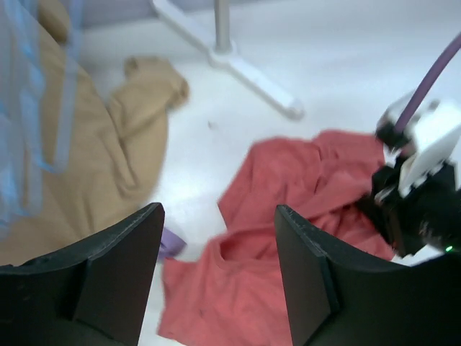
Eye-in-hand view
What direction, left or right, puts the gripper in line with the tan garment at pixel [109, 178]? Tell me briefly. left
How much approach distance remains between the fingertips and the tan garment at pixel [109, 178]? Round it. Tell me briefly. Approx. 17 cm.
